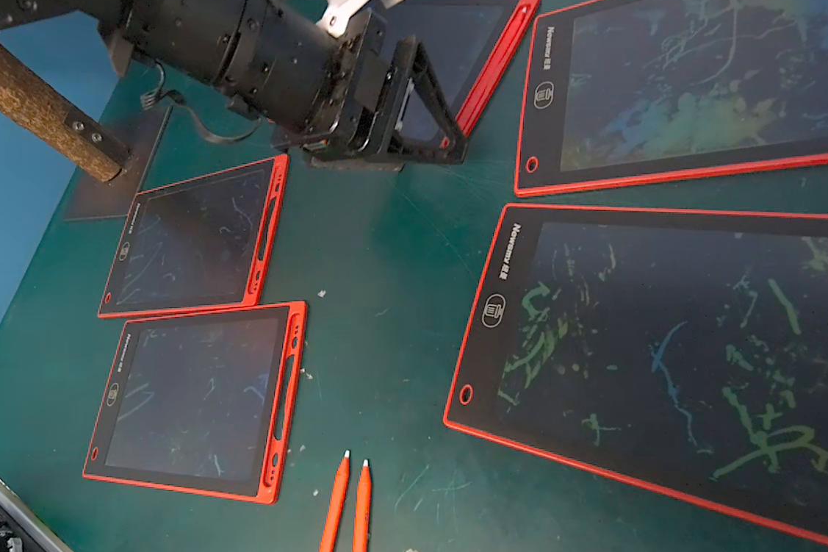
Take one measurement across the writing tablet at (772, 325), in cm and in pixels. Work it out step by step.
Physical span ~ 14.4 cm
Opposite edges: (720, 511), (804, 216)
Span in the image = sqrt((804 - 720)**2 + (511 - 216)**2) = 307 px
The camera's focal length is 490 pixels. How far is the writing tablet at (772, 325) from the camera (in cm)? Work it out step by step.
Depth = focal length * physical span / span in the image = 490 * 14.4 / 307 = 23.0 cm
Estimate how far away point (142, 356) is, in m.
0.474
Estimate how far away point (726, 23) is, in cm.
30.0
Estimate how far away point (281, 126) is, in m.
0.315
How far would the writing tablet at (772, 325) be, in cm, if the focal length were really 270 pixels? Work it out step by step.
Depth = focal length * physical span / span in the image = 270 * 14.4 / 307 = 12.7 cm
